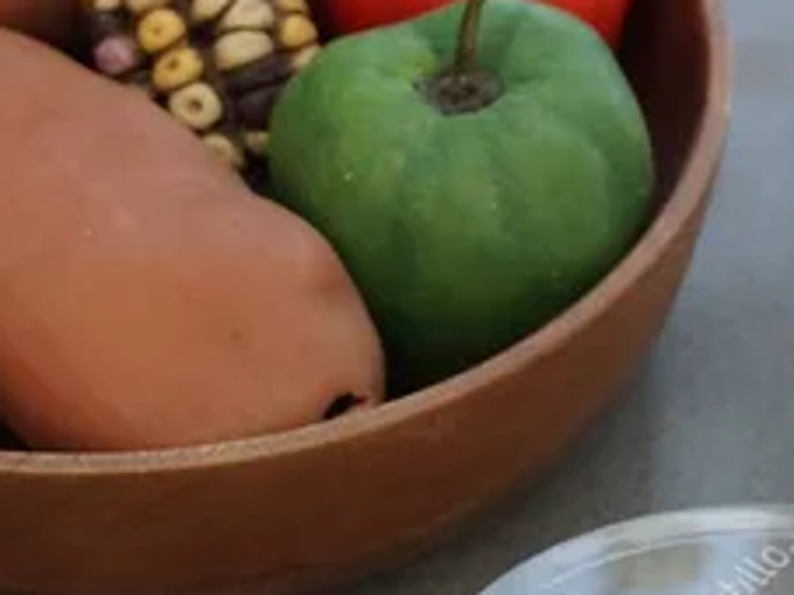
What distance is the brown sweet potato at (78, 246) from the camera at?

Looks like 27.7 in.

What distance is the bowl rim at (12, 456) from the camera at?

Looks like 26.2 in.

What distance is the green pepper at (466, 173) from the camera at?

Looks like 28.3 in.

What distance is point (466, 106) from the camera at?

Looks like 29.0 in.

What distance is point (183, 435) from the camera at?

Looks like 26.8 in.

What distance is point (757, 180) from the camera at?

Looks like 32.6 in.

